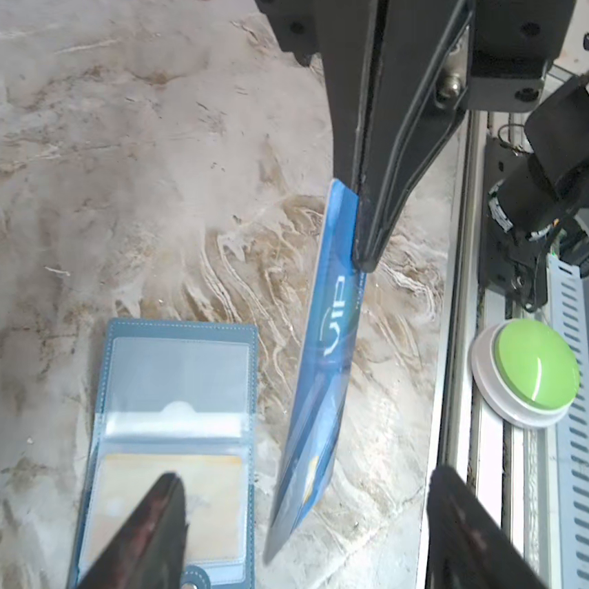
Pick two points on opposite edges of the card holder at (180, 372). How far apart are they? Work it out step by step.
Real span ≈ 10.5 cm
Opposite edges: (85, 469), (254, 477)
Apparent span = sqrt((254 - 85)^2 + (477 - 469)^2) = 169 px
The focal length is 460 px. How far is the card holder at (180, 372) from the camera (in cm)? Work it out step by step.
Depth = focal length * real span / apparent span = 460 * 10.5 / 169 = 28.6 cm
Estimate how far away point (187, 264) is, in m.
0.376
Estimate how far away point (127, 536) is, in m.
0.076
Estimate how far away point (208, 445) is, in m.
0.307
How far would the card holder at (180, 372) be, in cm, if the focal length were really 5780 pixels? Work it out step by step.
Depth = focal length * real span / apparent span = 5780 * 10.5 / 169 = 359.1 cm
